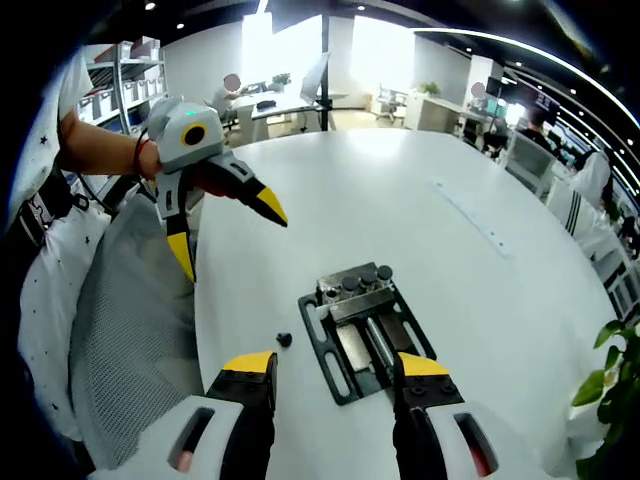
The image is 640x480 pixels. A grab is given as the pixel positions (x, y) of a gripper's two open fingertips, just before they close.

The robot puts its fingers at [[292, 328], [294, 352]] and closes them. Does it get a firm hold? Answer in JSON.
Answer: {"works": false, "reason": "slips"}

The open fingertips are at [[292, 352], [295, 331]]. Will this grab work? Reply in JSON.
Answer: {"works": false, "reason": "slips"}

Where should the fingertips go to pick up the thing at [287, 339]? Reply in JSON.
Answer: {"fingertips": [[284, 354], [285, 327]]}

